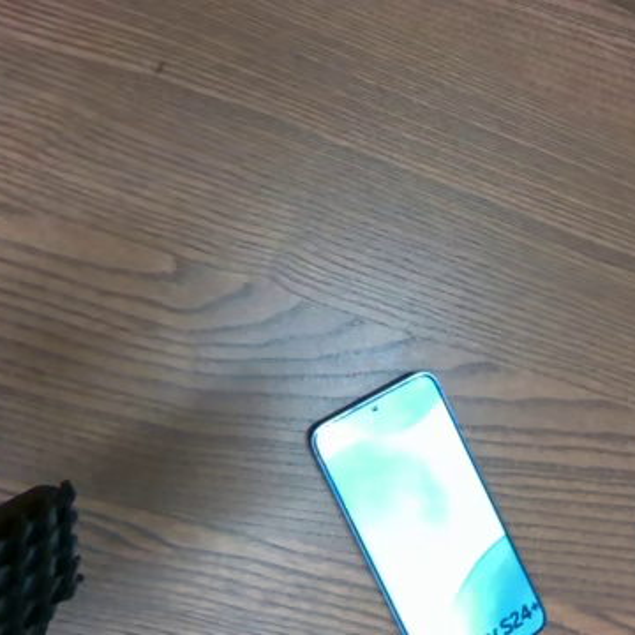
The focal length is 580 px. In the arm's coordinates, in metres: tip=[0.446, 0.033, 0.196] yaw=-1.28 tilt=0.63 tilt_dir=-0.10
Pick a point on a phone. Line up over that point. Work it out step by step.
Phone: at (390, 450)
Going straight down, the gripper lands at: (238, 430)
Gap right in the image ≈ 0.077 m
Gap up in the image ≈ -0.010 m
Image right, in the arm's axes = (cos(yaw), sin(yaw)) = (cos(-1.28), sin(-1.28)) = (0.287, -0.958)
Image up, in the arm's axes = (-sin(yaw), cos(yaw)) = (0.958, 0.287)
Move = gap right * image right + gap up * image up = 0.077 * (0.287, -0.958) + (-0.010) * (0.958, 0.287) = (0.013, -0.077) m
New position = tip + move = (0.446, 0.033) + (0.013, -0.077) = (0.459, -0.044) m
Distance to move = sqrt(0.013^2 + (-0.077)^2) = 0.078 m
Lined up already (within 0.02 m)? 0.078 >= 0.02, so no
